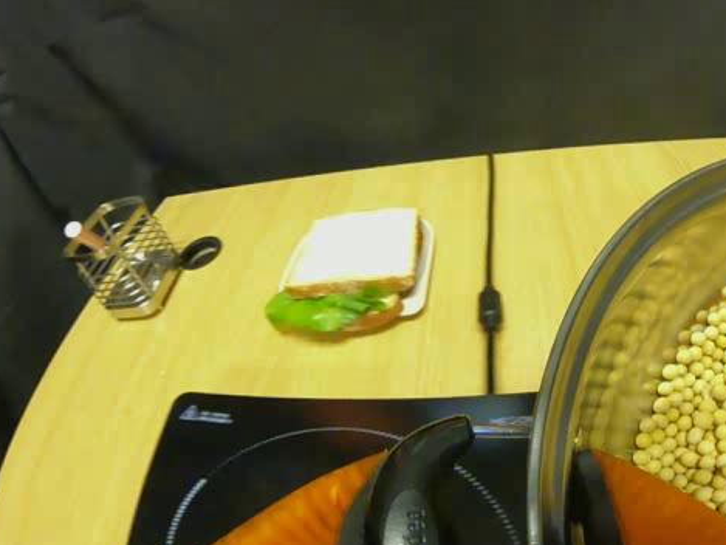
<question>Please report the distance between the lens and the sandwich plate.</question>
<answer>Roughly 37.2 centimetres from the viewpoint.</answer>
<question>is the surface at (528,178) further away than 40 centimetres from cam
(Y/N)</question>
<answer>Y</answer>
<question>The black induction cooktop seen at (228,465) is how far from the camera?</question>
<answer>25.1 centimetres, roughly.</answer>
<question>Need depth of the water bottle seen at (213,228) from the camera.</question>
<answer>This photo doesn't show any water bottle.</answer>
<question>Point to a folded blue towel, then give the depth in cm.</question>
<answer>I can't find the folded blue towel in this picture.</answer>
